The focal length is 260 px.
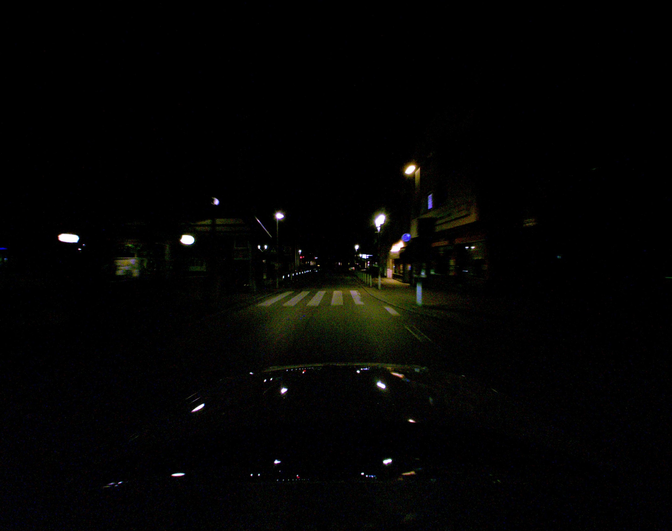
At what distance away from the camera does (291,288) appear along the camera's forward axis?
61.2 feet

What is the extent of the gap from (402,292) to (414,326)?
25.8 ft

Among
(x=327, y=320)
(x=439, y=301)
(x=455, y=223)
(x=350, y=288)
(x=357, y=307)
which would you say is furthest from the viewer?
(x=350, y=288)

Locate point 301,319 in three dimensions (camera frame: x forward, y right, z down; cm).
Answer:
(749, -102, 156)

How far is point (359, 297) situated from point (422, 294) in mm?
3131

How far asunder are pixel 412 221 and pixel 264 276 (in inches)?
455

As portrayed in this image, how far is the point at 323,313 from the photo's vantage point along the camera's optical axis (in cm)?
843

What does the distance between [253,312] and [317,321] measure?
3027mm

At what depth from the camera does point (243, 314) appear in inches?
335

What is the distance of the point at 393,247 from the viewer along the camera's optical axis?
89.8ft

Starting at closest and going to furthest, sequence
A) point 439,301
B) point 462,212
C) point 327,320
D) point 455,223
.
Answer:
point 327,320
point 439,301
point 462,212
point 455,223

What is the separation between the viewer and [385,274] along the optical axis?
35.2 metres

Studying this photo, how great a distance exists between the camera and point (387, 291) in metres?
14.6

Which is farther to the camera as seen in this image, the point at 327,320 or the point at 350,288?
the point at 350,288

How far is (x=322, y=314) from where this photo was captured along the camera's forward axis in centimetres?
830

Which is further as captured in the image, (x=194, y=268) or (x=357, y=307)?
(x=194, y=268)

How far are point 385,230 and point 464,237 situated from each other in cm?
2399

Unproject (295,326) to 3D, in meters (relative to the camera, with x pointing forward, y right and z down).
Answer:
(6.77, -1.06, 1.57)

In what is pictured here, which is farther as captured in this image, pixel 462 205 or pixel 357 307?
pixel 462 205

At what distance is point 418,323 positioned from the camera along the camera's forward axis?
21.9 ft

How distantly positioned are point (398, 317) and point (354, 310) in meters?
1.76

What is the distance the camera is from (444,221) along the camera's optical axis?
13.0 m

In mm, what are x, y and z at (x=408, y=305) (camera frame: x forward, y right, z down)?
(9334, 2667, 1451)
